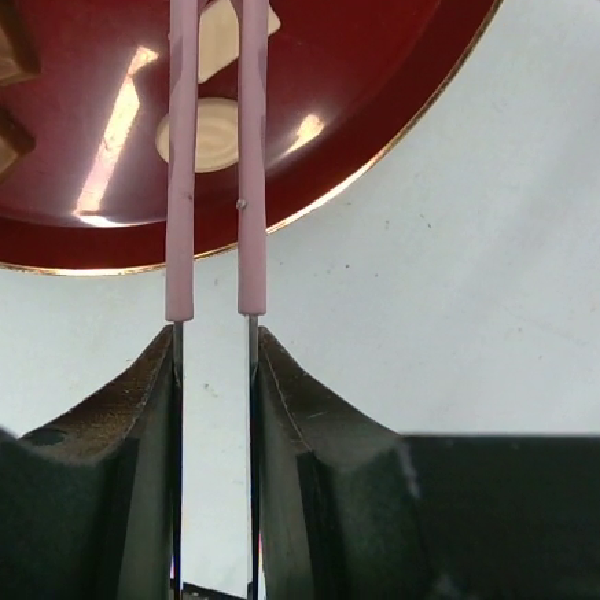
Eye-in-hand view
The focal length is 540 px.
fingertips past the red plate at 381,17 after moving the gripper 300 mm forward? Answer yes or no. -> yes
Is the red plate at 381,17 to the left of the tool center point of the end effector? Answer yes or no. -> no
